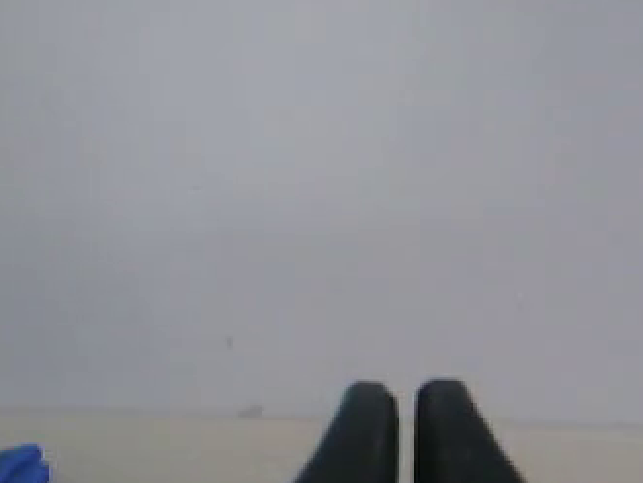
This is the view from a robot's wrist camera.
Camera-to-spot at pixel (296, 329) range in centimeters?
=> around 73.9 cm
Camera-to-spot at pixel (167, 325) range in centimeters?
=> around 76.2 cm
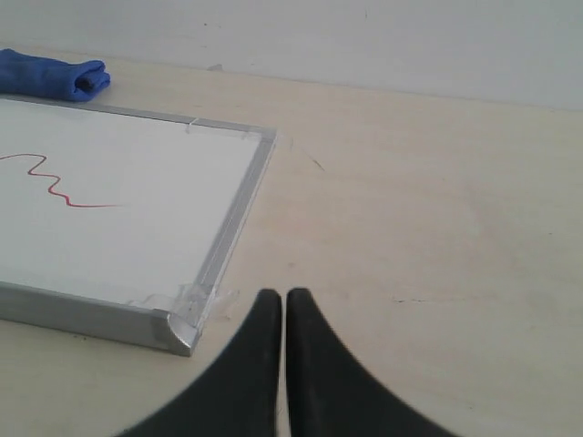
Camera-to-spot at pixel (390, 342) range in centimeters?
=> around 30.8 cm
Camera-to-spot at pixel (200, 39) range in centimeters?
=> around 65.6 cm
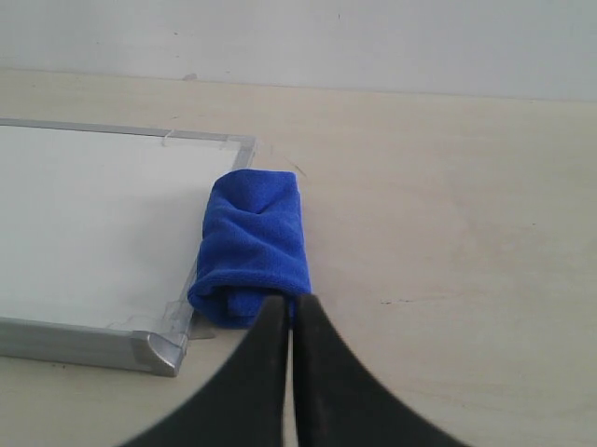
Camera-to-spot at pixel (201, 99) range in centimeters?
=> around 62.5 cm
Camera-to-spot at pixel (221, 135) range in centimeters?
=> around 54.0 cm
